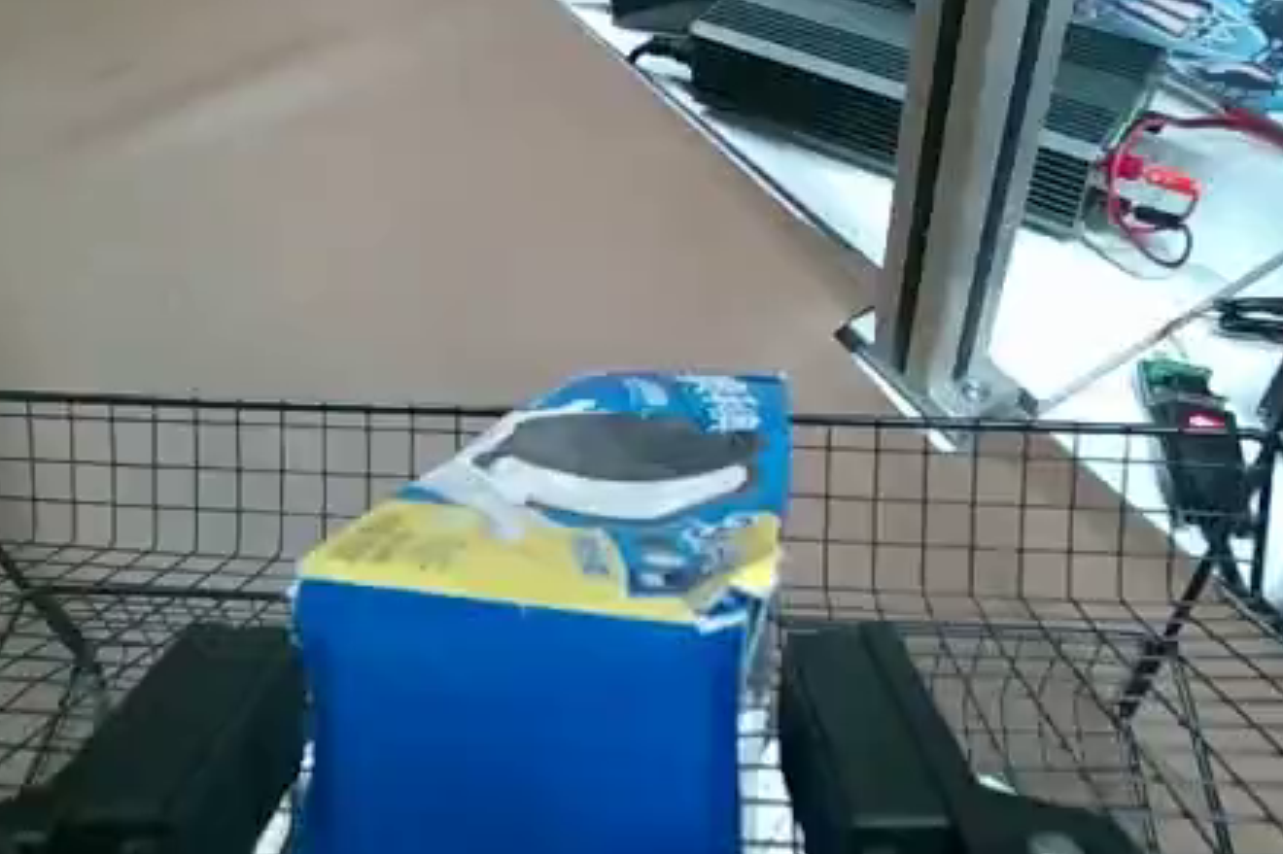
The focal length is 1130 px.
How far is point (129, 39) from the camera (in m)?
0.800
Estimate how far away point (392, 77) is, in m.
0.739
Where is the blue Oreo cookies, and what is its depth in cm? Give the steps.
Pixel: (523, 788)
Opposite edges: (309, 678), (746, 685)
Apparent span = √((746 − 309)² + (685 − 678)²) = 437 px
Physical span ≈ 5.2 cm
Depth = focal length × physical span / apparent span = 1130 × 5.2 / 437 = 13.4 cm
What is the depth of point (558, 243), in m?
0.611
